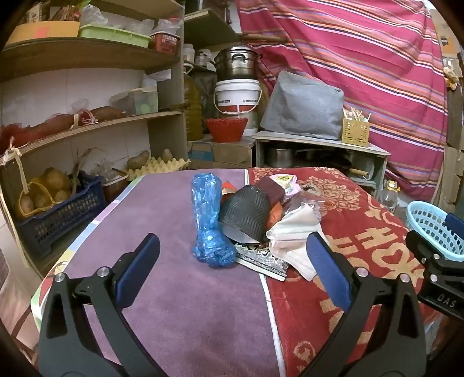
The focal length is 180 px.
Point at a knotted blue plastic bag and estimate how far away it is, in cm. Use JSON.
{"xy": [207, 223], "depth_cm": 23.1}
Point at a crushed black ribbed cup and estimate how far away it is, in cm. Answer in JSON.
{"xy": [246, 212], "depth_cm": 24.6}
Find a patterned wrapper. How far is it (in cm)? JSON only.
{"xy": [261, 259], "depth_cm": 22.7}
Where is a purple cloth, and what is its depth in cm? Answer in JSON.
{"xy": [174, 290], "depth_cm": 19.2}
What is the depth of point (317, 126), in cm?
85.7
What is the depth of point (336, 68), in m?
0.857
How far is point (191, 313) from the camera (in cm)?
16.3
